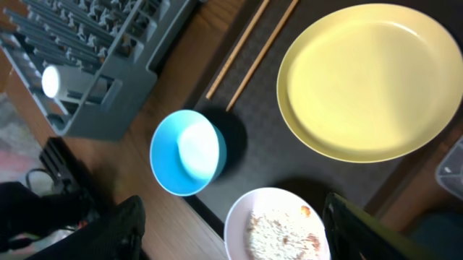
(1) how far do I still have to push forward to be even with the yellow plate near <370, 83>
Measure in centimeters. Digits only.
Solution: 20.3
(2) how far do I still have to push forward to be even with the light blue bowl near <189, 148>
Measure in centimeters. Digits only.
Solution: 25.8
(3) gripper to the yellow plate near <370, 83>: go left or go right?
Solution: right
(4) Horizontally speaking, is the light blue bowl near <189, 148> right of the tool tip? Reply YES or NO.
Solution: NO
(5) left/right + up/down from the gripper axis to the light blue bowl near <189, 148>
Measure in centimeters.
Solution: left 6.6 and down 11.3
